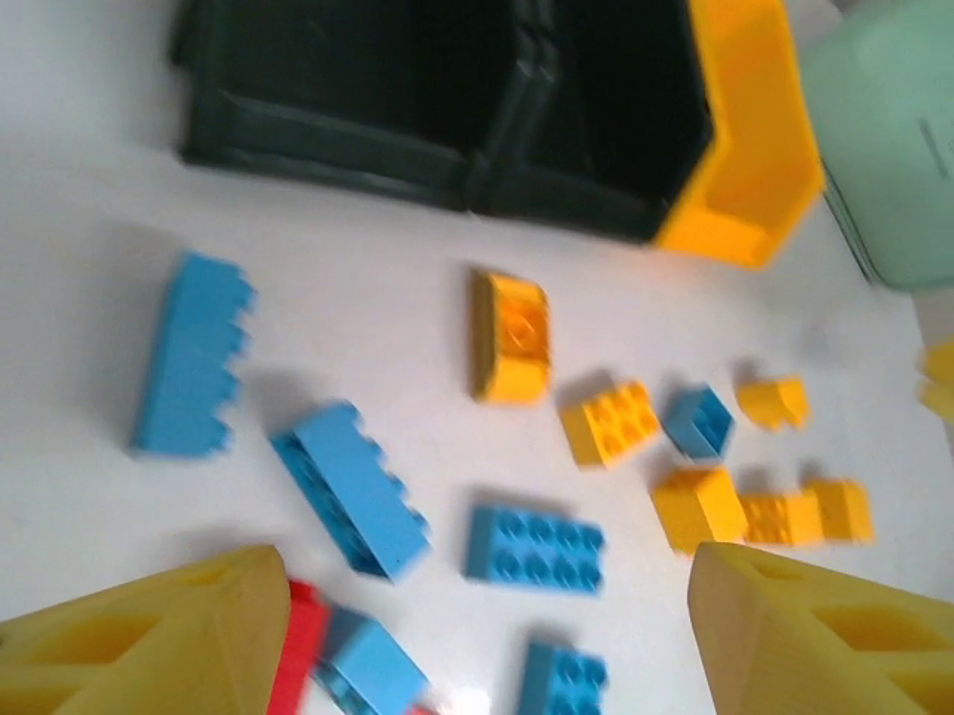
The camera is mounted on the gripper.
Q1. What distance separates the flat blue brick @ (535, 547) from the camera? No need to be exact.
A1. 0.25 metres

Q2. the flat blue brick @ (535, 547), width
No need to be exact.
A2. 0.03 metres

